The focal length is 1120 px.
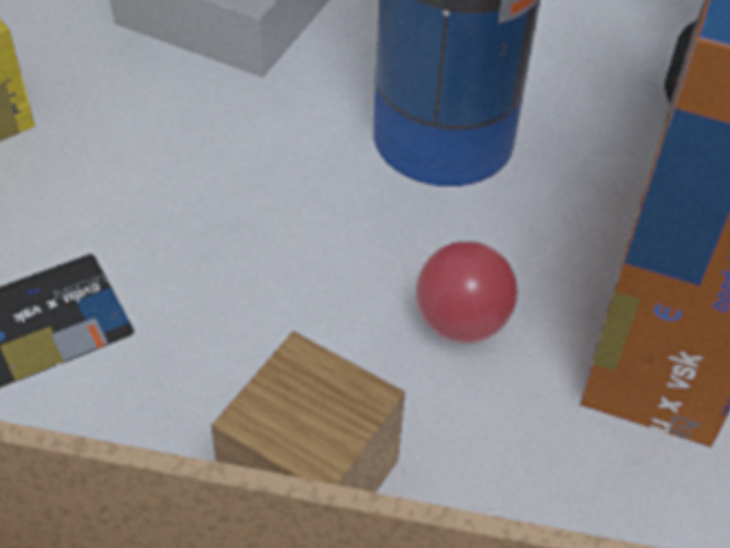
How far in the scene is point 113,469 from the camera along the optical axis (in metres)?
0.277

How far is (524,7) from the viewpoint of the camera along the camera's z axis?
1.632ft

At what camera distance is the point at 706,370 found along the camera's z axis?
44.1 centimetres

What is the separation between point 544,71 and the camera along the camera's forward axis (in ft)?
2.074

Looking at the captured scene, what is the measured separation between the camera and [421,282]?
0.491m

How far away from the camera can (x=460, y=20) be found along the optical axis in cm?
49.1

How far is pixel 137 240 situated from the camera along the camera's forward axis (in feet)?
1.782
